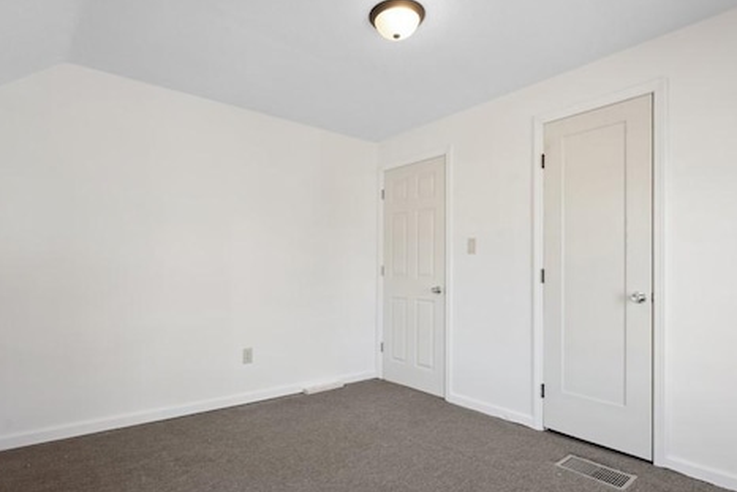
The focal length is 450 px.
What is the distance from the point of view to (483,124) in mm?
3449

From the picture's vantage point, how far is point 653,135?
253 centimetres

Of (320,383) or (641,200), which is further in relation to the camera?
(320,383)

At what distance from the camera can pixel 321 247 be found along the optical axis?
4.01 m

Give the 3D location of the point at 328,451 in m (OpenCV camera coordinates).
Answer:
(-0.24, 1.22, 2.58)

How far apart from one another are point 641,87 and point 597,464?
2126mm

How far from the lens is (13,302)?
8.50 feet

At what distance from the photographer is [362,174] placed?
433cm

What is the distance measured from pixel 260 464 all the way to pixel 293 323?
4.90 ft

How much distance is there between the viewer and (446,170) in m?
3.70

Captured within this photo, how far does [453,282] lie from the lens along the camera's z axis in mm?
3623

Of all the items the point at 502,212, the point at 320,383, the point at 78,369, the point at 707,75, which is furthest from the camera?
the point at 320,383

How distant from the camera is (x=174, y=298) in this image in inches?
125

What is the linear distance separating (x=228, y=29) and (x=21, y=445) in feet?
8.83

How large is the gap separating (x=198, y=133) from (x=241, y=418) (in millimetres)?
2105

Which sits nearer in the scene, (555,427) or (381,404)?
(555,427)

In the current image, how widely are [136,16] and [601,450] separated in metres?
3.54

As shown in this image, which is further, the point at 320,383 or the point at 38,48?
the point at 320,383

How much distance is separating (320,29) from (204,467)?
245 cm

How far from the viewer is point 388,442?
8.98 ft

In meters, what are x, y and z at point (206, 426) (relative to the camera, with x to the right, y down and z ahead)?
(-1.10, 1.23, 2.96)

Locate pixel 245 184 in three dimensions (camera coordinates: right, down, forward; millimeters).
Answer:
(-980, -485, 3570)

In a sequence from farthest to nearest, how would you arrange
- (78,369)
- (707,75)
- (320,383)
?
1. (320,383)
2. (78,369)
3. (707,75)
